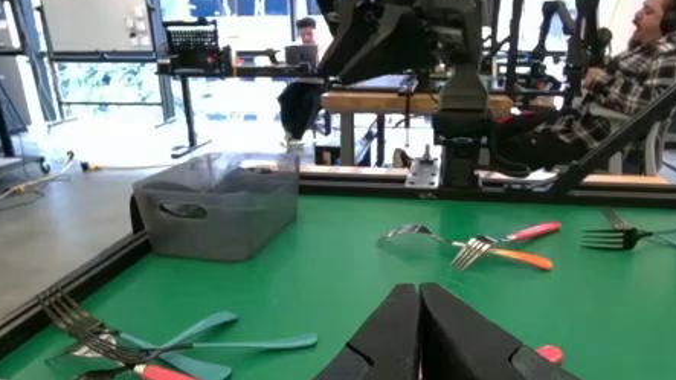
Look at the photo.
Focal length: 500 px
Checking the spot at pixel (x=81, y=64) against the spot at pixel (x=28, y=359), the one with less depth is the spot at pixel (x=28, y=359).
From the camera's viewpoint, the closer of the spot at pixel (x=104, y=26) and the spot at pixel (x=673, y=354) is the spot at pixel (x=673, y=354).
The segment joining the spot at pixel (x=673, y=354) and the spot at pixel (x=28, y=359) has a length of 0.51m.
